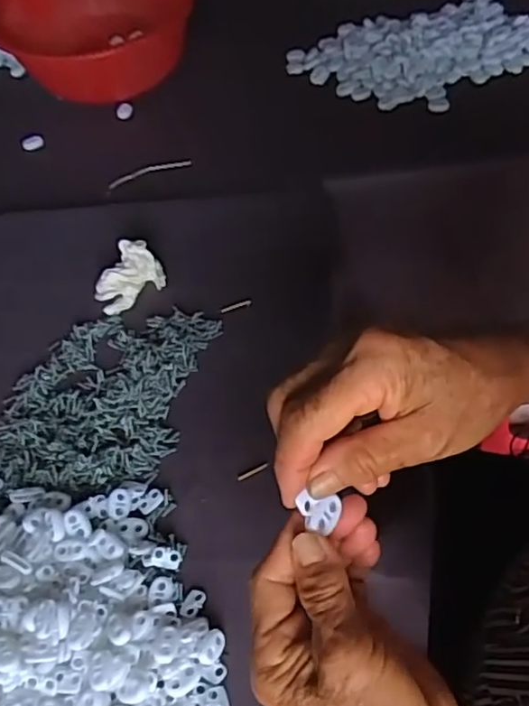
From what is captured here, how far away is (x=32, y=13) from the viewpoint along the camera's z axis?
83.4 cm

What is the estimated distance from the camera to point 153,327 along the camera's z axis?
538 millimetres

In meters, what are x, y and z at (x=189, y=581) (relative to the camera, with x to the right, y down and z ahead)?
(-0.049, 0.150, 0.392)

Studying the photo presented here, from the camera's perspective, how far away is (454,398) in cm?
24.2

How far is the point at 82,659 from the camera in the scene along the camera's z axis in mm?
352

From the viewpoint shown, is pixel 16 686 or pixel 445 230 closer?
pixel 16 686

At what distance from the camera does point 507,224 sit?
67.2 centimetres

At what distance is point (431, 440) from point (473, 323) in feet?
1.748

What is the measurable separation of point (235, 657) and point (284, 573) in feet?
0.437

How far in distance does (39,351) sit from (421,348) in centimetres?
39.1

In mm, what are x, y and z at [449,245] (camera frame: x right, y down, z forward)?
(207, -116, 691)

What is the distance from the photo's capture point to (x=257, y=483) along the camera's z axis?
431 mm

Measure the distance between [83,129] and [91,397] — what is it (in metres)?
0.414

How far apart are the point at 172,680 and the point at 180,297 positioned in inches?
12.48

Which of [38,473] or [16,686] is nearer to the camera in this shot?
[16,686]

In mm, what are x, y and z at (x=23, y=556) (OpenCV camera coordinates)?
(-152, 131, 395)

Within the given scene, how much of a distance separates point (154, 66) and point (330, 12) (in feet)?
0.864

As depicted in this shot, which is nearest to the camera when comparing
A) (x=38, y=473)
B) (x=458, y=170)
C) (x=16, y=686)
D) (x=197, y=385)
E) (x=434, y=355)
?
(x=434, y=355)

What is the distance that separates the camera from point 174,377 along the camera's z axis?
499mm

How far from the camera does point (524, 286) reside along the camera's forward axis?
2.340ft

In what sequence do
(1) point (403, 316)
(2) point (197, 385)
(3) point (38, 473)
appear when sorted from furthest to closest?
(1) point (403, 316), (2) point (197, 385), (3) point (38, 473)

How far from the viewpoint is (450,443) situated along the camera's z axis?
24.6 cm

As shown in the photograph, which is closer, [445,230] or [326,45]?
[445,230]
